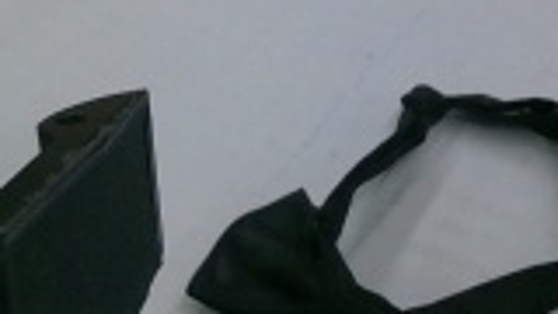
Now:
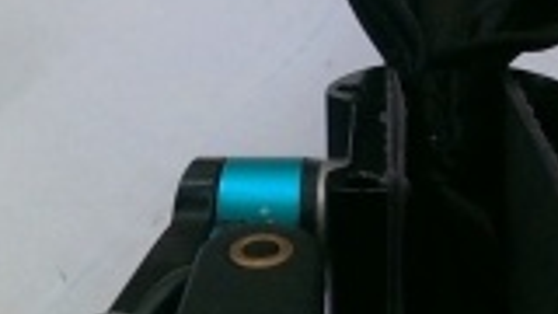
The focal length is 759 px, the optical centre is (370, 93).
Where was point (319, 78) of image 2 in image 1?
[329, 168]
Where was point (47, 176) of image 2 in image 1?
hidden
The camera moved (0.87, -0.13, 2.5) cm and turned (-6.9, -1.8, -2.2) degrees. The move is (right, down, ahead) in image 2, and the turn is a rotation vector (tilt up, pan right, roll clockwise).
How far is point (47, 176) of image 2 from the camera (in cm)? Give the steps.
In image 1: hidden, so can't triangulate
Depth ≈ 22.2 cm
